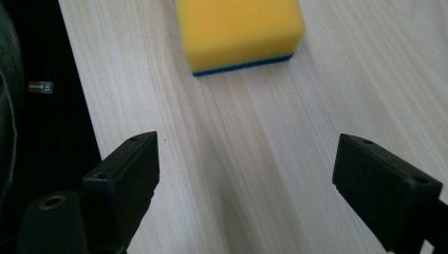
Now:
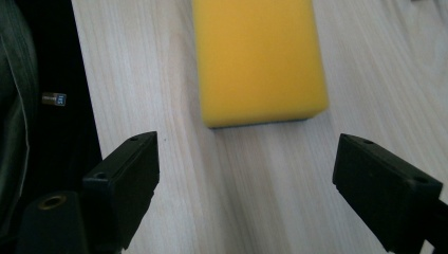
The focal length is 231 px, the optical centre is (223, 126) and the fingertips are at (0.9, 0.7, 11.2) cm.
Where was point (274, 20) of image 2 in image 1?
out of view
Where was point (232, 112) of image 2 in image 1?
[213, 42]
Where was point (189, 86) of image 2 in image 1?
[172, 40]
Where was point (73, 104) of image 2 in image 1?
[61, 89]
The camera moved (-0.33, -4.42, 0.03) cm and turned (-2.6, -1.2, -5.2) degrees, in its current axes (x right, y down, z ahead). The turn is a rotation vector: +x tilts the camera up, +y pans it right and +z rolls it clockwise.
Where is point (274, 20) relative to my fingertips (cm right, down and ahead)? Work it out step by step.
Match in image 1: out of view, so can't triangulate
Depth by eye ≈ 12.8 cm
Right of the camera = (x - centre x) * depth / focal length = (274 - 223) * 12.8 / 231 = 2.8 cm
Down from the camera = (y - centre y) * depth / focal length = (20 - 126) * 12.8 / 231 = -5.9 cm
Offset = (right, down, depth) - fingertips = (2.8, -5.9, 12.8) - (0.9, 0.7, 11.2) = (1.9, -6.6, 1.6) cm
Between the fingers? no
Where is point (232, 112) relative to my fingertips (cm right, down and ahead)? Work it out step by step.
Match in image 1: (213, 42)
Lens distortion: small
With the camera's turn undone = (213, 42) rotated by (2.6, 1.2, 5.2) degrees = (226, 30)
Disparity in y = 30 - 112 = -82 px
Pixels from centre = 30 - 126 = -96 px
Depth = (focal length * move down - pixels from centre * move ahead) / disparity = (231 * (-4.42) - (-96) * 0.03) / (-82) = (-1021.02 - (-2.88)) / (-82) = -1018.14 / (-82) = 12.4 cm
Right of the camera = (x - centre x) * depth / focal length = (232 - 223) * 12.4 / 231 = 0.5 cm
Down from the camera = (y - centre y) * depth / focal length = (112 - 126) * 12.4 / 231 = -0.8 cm
Offset = (right, down, depth) - fingertips = (0.5, -0.8, 12.4) - (0.9, 0.7, 11.2) = (-0.4, -1.5, 1.2) cm
Between the fingers? no
